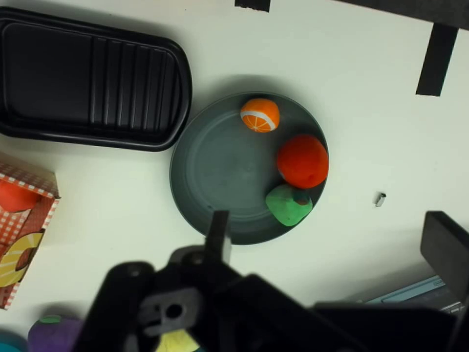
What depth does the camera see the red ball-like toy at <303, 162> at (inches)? About 20.3 in from the camera.
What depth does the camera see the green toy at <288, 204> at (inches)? About 21.2 in from the camera.
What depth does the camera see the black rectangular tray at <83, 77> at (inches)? About 18.4 in from the camera.
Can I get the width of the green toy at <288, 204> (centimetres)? 6.7 cm
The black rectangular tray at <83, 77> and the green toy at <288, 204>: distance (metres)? About 0.330 m.
